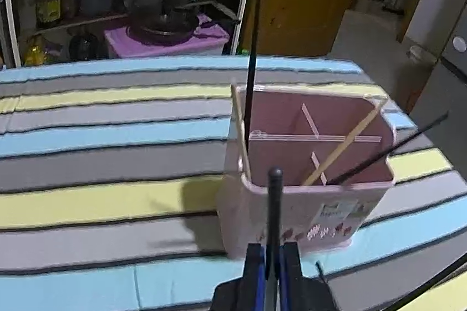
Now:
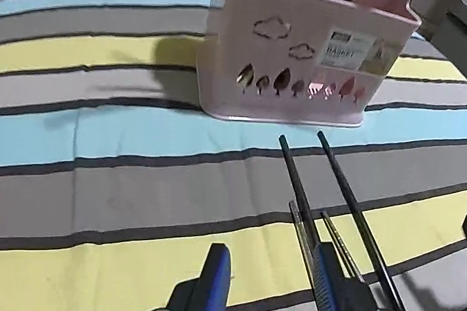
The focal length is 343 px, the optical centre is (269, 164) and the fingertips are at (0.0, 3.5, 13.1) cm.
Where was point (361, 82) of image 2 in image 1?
[349, 224]
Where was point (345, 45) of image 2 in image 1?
[334, 209]
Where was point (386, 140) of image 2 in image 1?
[372, 257]
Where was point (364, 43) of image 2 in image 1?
[349, 205]
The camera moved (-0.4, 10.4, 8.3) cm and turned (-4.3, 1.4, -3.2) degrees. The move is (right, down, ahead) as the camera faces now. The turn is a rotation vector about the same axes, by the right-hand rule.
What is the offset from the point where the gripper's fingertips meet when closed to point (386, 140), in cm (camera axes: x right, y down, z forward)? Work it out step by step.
Same point in image 1: (372, 257)
Lens distortion: too large to triangulate
Estimated depth ~ 29.1 cm
Right of the camera ~ 10.4 cm
Down from the camera ~ -2.1 cm
Offset = (right, down, depth) - fingertips = (10.4, -2.1, 29.1) - (0.0, 3.5, 13.1) = (10.4, -5.6, 16.0) cm
Between the fingers? no
